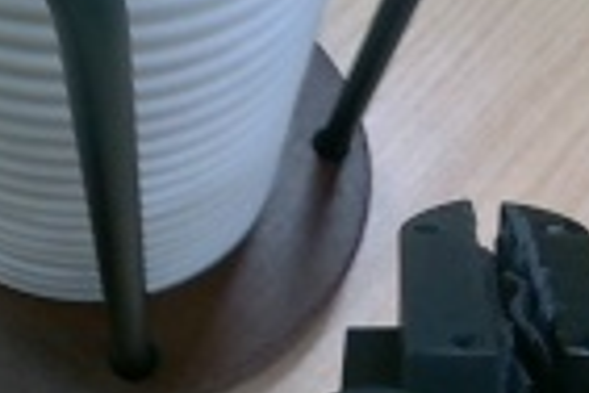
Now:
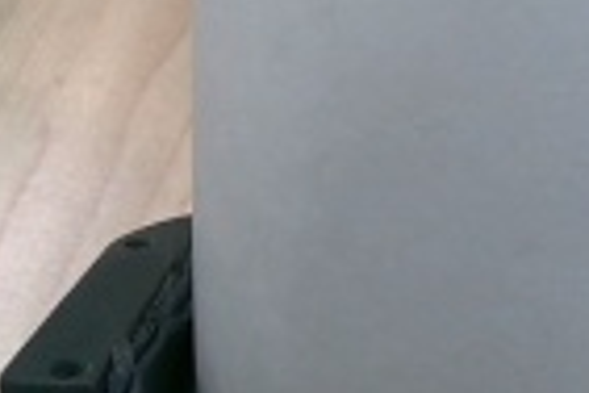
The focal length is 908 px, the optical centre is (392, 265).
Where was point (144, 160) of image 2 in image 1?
out of view
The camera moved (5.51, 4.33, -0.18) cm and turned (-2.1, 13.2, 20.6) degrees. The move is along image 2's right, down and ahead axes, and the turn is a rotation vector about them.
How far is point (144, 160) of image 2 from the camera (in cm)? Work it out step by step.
Same point in image 1: out of view, so can't triangulate
Depth: about 20.3 cm
